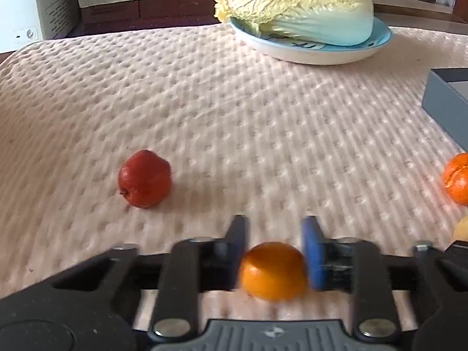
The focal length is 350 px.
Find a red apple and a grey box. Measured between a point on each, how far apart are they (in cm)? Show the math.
Red apple: pixel (145, 179), depth ≈ 20.2 cm
Grey box: pixel (464, 117), depth ≈ 27.0 cm
Difference across the image ≈ 24.6 cm
Depth difference = 27.0 - 20.2 = 6.8 cm
Total distance = √(difference across the image² + depth difference²) = √(24.6² + 6.8²) = 25.5 cm
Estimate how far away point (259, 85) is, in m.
0.344
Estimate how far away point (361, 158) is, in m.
0.264
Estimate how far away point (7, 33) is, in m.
1.272
